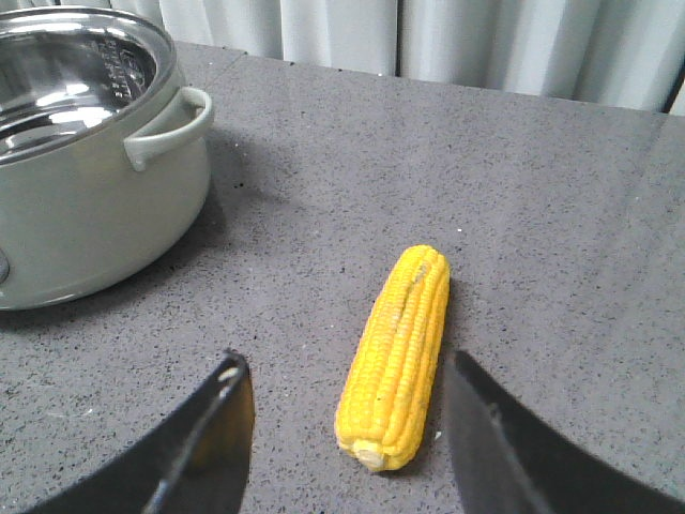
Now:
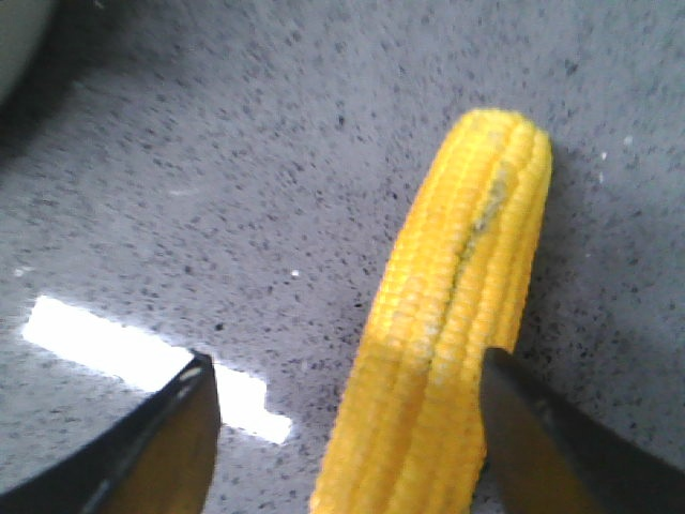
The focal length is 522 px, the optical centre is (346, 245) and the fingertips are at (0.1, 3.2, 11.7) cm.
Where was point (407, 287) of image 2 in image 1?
[382, 307]
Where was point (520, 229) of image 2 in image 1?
[435, 286]
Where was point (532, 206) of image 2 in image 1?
[440, 280]
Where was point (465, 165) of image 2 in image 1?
[406, 262]
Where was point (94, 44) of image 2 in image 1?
[209, 238]
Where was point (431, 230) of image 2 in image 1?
[393, 285]
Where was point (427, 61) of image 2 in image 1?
[386, 246]
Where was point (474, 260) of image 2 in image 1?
[414, 293]
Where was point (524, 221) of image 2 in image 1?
[436, 283]
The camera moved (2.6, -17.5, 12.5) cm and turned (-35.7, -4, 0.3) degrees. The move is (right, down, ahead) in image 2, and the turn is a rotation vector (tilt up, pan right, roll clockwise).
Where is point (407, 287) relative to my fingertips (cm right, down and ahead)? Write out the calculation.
In image 1: (382, 307)
Lens distortion: small
Without the rotation = (382, 307) rotated by (35.7, 4, -0.3) degrees = (427, -45)
Disparity in y = -45 - 287 = -332 px
Pixels from centre = -45 - 245 = -290 px
Depth = (focal length · move down - pixels from centre · move ahead) / disparity = (522 · (-17.5) - (-290) · 12.5) / (-332) = (-9135 - (-3625)) / (-332) = -5510 / (-332) = 16.6 cm
Right of the camera = (x - centre x) · depth / focal length = (407 - 346) · 16.6 / 522 = 1.9 cm
Down from the camera = (y - centre y) · depth / focal length = (287 - 245) · 16.6 / 522 = 1.3 cm
From the fingertips = (right, down, depth) - fingertips = (1.9, 1.3, 16.6) - (0.1, 3.2, 11.7) = (1.8, -1.9, 4.9) cm
Between the fingers? no
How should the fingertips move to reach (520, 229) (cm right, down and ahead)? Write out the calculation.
In image 1: (435, 286)
Lens distortion: small
Without the rotation = (435, 286) rotated by (35.7, 4, -0.3) degrees = (492, -74)
Disparity in y = -74 - 229 = -303 px
Pixels from centre = -74 - 245 = -319 px
Depth = (focal length · move down - pixels from centre · move ahead) / disparity = (522 · (-17.5) - (-319) · 12.5) / (-303) = (-9135 - (-3987.5)) / (-303) = -5147.5 / (-303) = 17.0 cm
Right of the camera = (x - centre x) · depth / focal length = (520 - 346) · 17.0 / 522 = 5.7 cm
Down from the camera = (y - centre y) · depth / focal length = (229 - 245) · 17.0 / 522 = -0.5 cm
From the fingertips = (right, down, depth) - fingertips = (5.7, -0.5, 17.0) - (0.1, 3.2, 11.7) = (5.6, -3.7, 5.3) cm
Between the fingers? no
